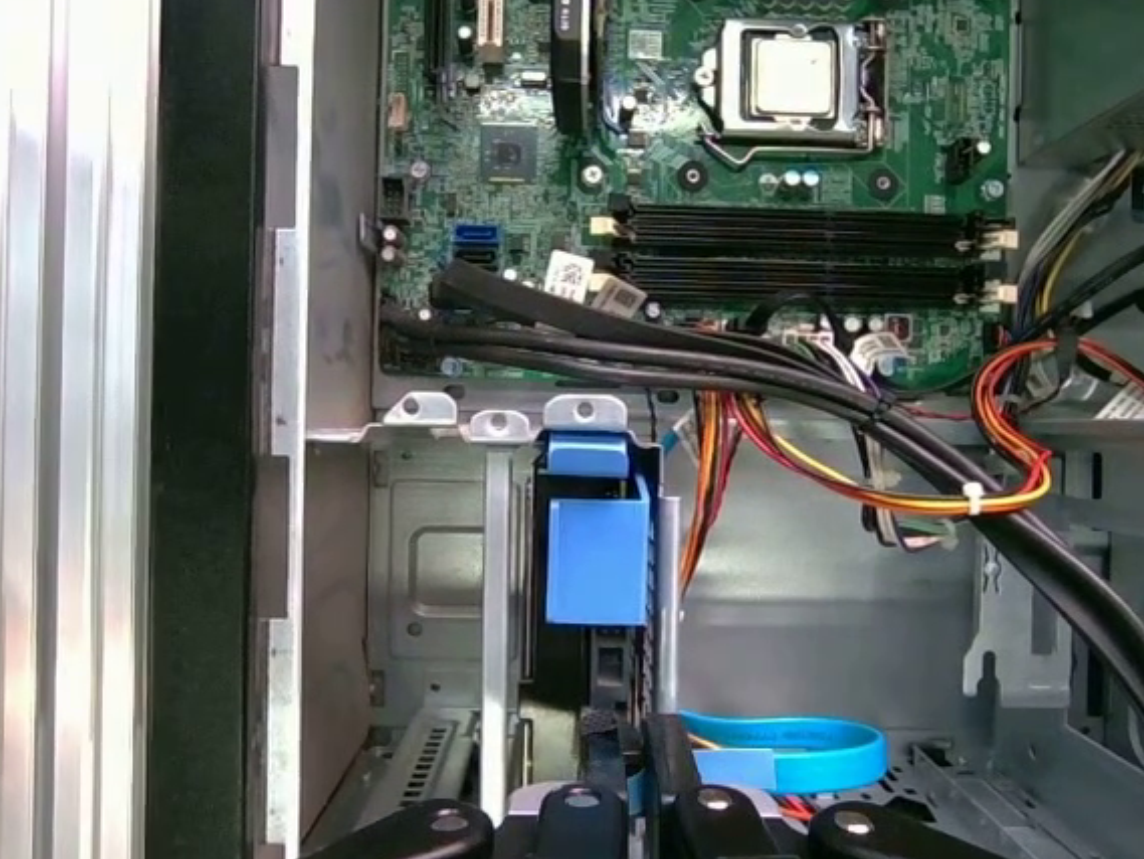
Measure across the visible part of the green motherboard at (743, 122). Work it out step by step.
True size ≈ 24.3 cm
Endpoints: (385, 122), (1006, 122)
Size in pixels = 1006 − 385 = 621 px
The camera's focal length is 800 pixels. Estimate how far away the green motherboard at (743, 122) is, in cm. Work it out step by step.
Distance = focal length × true size / size in pixels = 800 × 24.3 / 621 = 31.3 cm
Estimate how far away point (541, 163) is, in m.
0.30
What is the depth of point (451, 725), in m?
0.30
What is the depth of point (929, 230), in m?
0.30
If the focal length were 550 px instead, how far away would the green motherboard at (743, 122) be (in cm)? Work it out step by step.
Distance = focal length × true size / size in pixels = 550 × 24.3 / 621 = 21.5 cm
